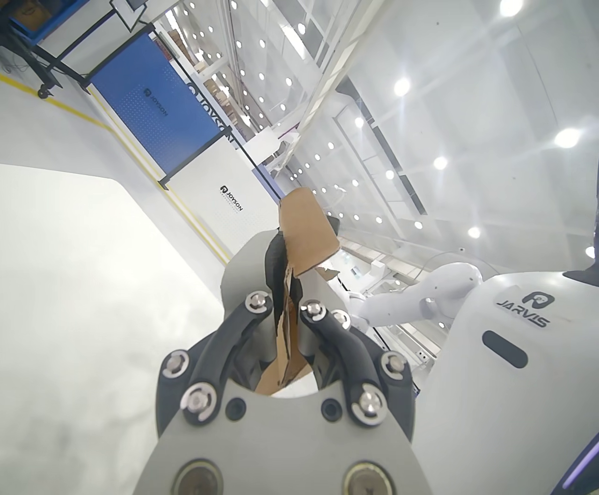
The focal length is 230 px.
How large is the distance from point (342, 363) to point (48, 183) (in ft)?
1.824

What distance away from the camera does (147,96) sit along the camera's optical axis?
2611 millimetres

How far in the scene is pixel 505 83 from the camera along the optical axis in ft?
8.690

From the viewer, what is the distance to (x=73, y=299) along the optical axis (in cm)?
29.1

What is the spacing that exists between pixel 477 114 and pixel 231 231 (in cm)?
409.9

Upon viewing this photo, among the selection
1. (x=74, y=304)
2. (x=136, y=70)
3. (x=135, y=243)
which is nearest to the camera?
(x=74, y=304)

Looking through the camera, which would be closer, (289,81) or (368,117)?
(368,117)

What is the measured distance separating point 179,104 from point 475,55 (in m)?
3.947

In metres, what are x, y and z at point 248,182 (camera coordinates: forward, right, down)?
(3.017, -0.515, -0.929)

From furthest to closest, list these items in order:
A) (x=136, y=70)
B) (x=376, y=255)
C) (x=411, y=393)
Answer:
1. (x=376, y=255)
2. (x=136, y=70)
3. (x=411, y=393)

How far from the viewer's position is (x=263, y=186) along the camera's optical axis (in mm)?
3083

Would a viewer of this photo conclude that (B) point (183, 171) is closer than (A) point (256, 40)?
Yes

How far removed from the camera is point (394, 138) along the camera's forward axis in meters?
4.683

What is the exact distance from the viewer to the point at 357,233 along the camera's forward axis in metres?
8.151

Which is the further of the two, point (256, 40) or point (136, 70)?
point (256, 40)

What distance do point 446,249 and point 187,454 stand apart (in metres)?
6.844

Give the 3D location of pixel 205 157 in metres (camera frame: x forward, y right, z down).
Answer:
(2.885, -1.059, -1.226)

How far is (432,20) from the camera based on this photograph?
2.787 metres

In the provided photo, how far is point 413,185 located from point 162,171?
512.4cm

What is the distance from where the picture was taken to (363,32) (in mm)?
3566

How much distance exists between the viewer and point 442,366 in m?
0.367

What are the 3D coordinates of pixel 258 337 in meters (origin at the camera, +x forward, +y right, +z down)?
(0.084, -0.011, 0.032)

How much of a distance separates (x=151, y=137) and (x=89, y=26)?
3.939 ft
